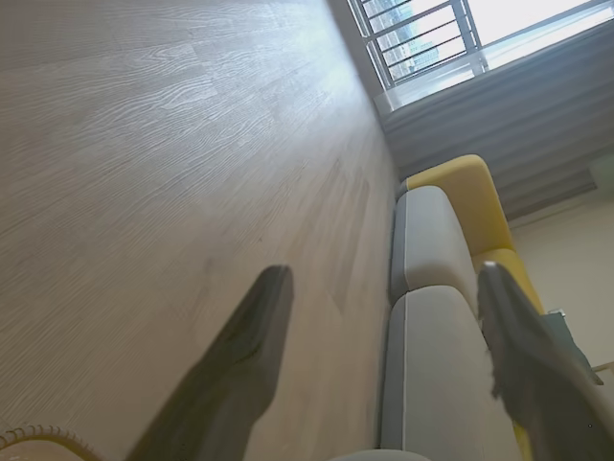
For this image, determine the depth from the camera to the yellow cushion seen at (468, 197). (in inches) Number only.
113.2
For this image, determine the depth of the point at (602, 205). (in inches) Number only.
128.0
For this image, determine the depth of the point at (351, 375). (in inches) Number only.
55.4
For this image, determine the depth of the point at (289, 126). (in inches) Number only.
66.1
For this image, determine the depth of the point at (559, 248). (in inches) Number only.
122.2
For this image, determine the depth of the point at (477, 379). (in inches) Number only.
53.8
